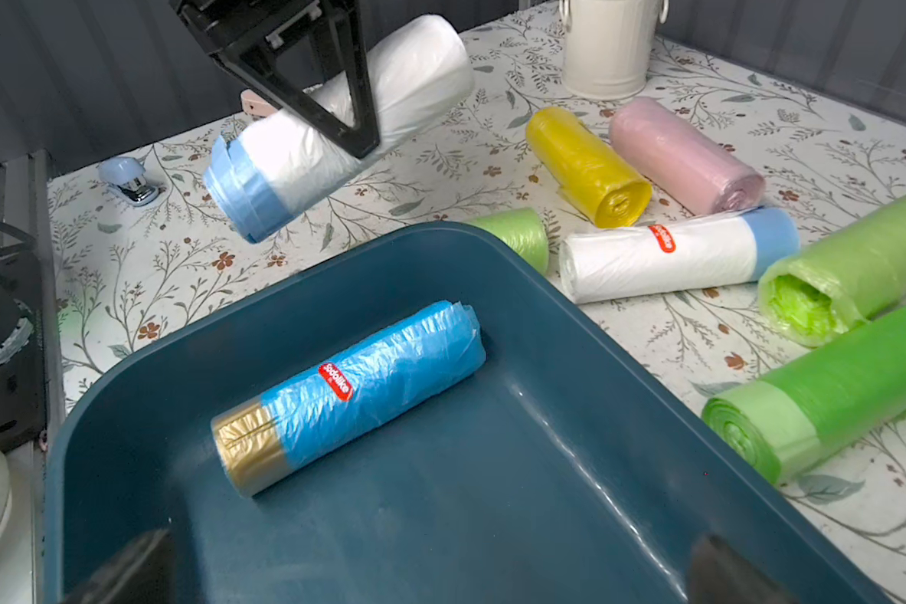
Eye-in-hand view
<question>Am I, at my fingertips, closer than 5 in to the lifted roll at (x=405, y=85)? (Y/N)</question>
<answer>N</answer>
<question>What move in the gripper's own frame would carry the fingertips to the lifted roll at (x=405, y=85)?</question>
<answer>left: 0.7 in / up: 2.0 in / forward: 8.2 in</answer>
